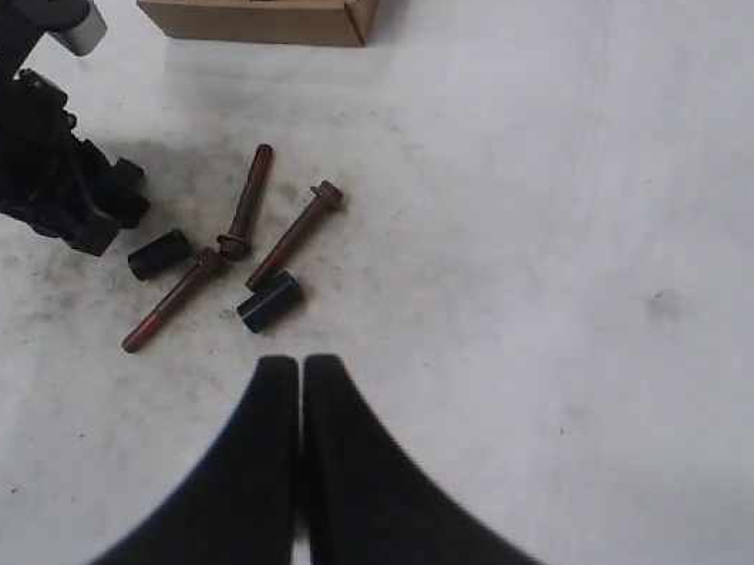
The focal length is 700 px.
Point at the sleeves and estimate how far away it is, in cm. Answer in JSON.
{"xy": [272, 302], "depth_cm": 37.4}
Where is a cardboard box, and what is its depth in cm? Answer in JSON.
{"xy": [335, 19], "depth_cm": 41.8}
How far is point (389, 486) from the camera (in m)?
0.078
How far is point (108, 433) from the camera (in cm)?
38.9
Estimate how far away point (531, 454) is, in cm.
31.6
